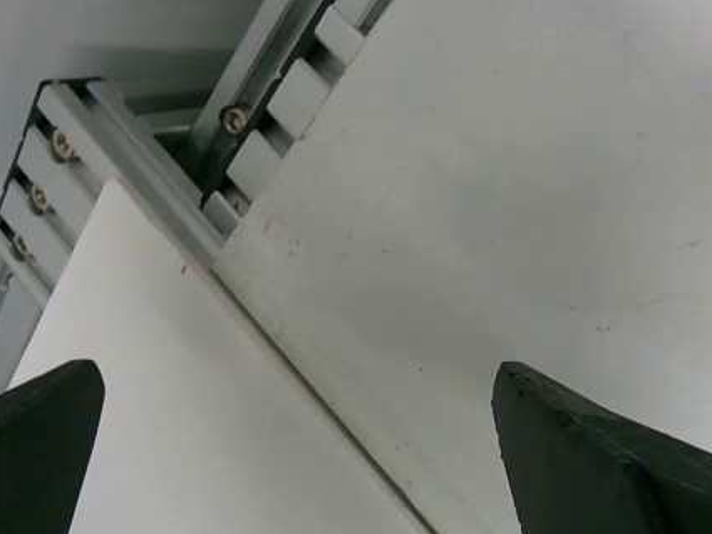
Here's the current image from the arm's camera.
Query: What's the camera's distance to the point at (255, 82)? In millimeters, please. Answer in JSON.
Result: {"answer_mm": 235}
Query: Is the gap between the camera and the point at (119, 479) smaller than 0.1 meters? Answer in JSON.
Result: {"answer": false}
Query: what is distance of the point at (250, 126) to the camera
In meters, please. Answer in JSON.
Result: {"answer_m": 0.224}
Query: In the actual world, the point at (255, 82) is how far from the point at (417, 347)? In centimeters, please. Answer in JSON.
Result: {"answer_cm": 11.3}
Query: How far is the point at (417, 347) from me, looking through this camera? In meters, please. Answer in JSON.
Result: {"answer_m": 0.190}
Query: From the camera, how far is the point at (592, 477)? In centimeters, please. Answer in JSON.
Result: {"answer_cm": 9.7}
